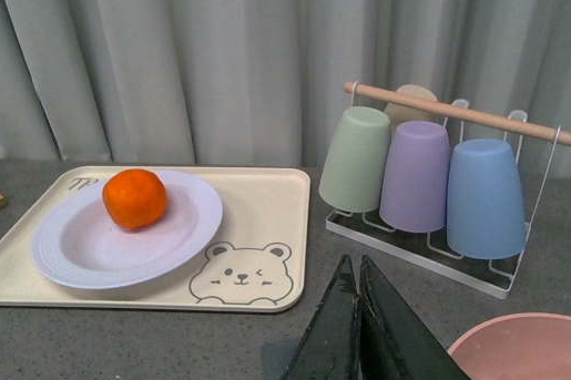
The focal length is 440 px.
Operator: In this image, is the orange narrower than 9.9 cm?
Robot: Yes
Operator: Length of the straight line joining the orange at [135, 198] and the pink basin at [551, 362], in cm? No need to be exact.
Robot: 47
Operator: From the camera's point of view, is the pink basin or the plate farther away?
Robot: plate
